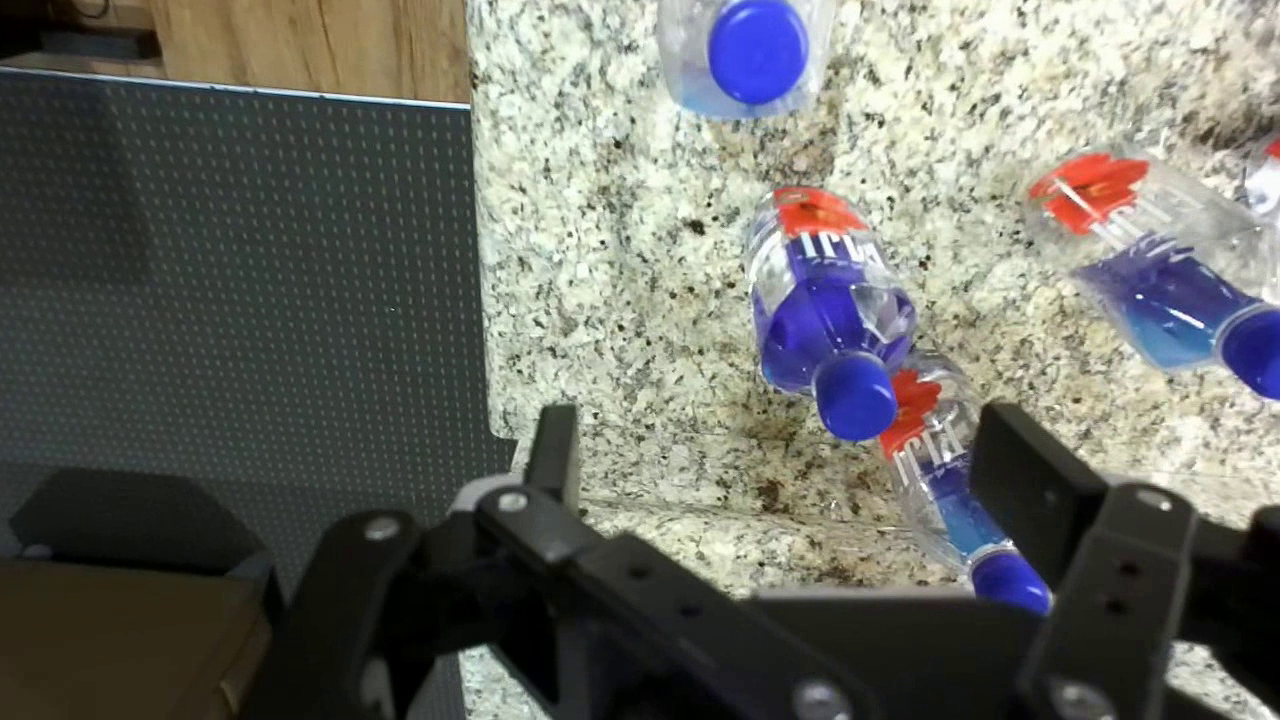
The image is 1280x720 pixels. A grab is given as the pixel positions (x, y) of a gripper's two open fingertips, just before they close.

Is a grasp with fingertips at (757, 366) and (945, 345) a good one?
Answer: Yes

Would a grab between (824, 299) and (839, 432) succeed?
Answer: Yes

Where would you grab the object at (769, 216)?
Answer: [[752, 366], [950, 342]]

